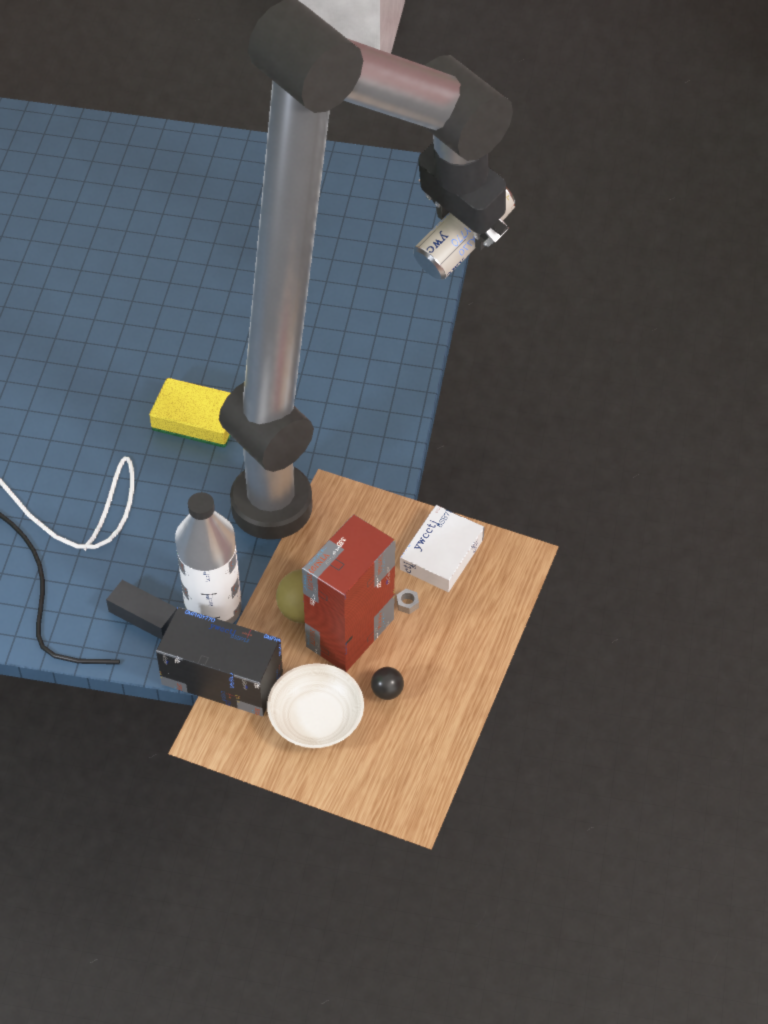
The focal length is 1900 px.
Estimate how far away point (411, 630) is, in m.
2.337
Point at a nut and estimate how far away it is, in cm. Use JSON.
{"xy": [407, 595], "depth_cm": 235.8}
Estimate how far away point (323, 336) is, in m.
2.617
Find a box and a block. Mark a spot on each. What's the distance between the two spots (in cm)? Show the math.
Box: at (442, 548), depth ≈ 237.5 cm
Block: at (140, 609), depth ≈ 232.0 cm
Gap across the image ≈ 37.7 cm
Depth gap = 237.5 - 232.0 = 5.5 cm
Distance = √(gap across the image² + depth gap²) = √(37.7² + 5.5²) = 38.1 cm
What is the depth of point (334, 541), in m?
2.205
